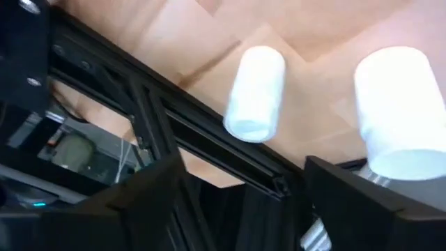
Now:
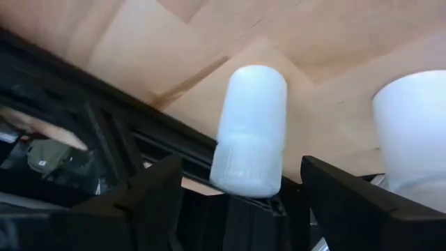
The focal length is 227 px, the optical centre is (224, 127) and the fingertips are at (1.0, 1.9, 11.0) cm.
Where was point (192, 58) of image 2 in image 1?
[213, 42]
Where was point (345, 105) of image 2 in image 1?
[333, 82]
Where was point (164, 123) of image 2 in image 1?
[188, 101]
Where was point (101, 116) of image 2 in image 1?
[142, 90]
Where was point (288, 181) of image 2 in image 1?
[290, 164]
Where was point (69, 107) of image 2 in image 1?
[118, 82]
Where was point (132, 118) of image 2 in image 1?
[165, 95]
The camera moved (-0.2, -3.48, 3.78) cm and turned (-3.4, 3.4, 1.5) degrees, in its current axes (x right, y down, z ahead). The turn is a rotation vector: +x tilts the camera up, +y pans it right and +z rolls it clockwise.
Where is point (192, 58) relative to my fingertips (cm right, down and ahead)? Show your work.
Same point in image 1: (213, 42)
Lens distortion: small
Without the rotation = (213, 42) rotated by (3.4, -3.4, -1.5) degrees = (197, 26)
Shift in y = 26 - 58 = -32 px
Pixels from centre = 26 - 127 = -101 px
Depth = (focal length * move down - pixels from centre * move ahead) / shift = (227 * (-3.48) - (-101) * 3.78) / (-32) = (-789.96 - (-381.78)) / (-32) = -408.18 / (-32) = 12.8 cm
Right of the camera = (x - centre x) * depth / focal length = (192 - 224) * 12.8 / 227 = -1.8 cm
Down from the camera = (y - centre y) * depth / focal length = (58 - 127) * 12.8 / 227 = -3.9 cm
From the fingertips = (right, down, depth) - fingertips = (-1.8, -3.9, 12.8) - (1.0, 1.9, 11.0) = (-2.8, -5.8, 1.8) cm
Is that point where the fingertips would close? no
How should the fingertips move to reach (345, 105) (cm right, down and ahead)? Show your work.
Same point in image 1: (333, 82)
Lens distortion: small
Without the rotation = (333, 82) rotated by (3.4, -3.4, -1.5) degrees = (317, 67)
Shift in y = 67 - 105 = -38 px
Pixels from centre = 67 - 127 = -60 px
Depth = (focal length * move down - pixels from centre * move ahead) / shift = (227 * (-3.48) - (-60) * 3.78) / (-38) = (-789.96 - (-226.8)) / (-38) = -563.16 / (-38) = 14.8 cm
Right of the camera = (x - centre x) * depth / focal length = (345 - 224) * 14.8 / 227 = 7.9 cm
Down from the camera = (y - centre y) * depth / focal length = (105 - 127) * 14.8 / 227 = -1.4 cm
From the fingertips = (right, down, depth) - fingertips = (7.9, -1.4, 14.8) - (1.0, 1.9, 11.0) = (6.9, -3.3, 3.8) cm
Is that point where the fingertips would close? no
